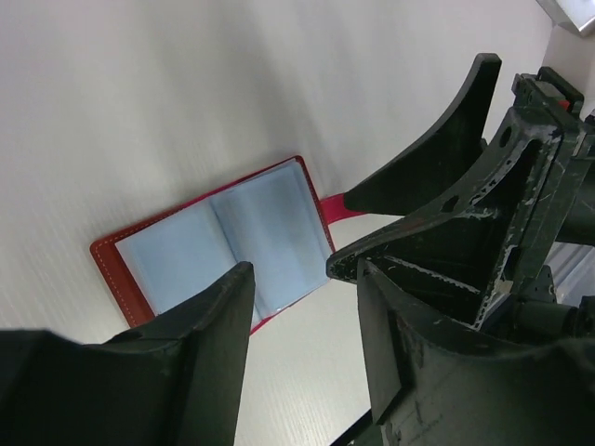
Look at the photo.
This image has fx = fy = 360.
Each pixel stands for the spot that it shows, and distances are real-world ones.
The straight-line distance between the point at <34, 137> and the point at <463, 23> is 41.5 cm.
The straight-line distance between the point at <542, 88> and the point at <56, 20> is 24.1 cm.
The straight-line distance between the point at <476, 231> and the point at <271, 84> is 18.1 cm.
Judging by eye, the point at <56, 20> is 19.3 cm from the camera.
